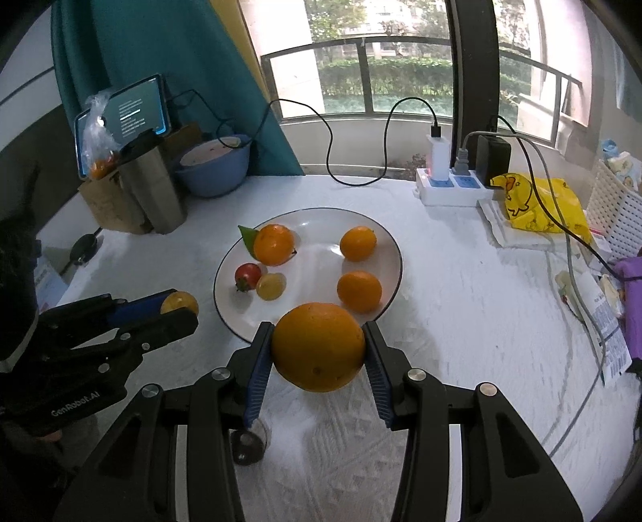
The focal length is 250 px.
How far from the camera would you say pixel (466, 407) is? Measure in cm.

6.0 cm.

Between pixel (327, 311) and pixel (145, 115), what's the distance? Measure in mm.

567 mm.

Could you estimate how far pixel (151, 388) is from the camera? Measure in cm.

6.3 cm.

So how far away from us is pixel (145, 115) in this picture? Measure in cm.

36.5 cm.

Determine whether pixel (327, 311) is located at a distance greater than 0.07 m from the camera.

Yes.

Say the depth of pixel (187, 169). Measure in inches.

13.5 in.

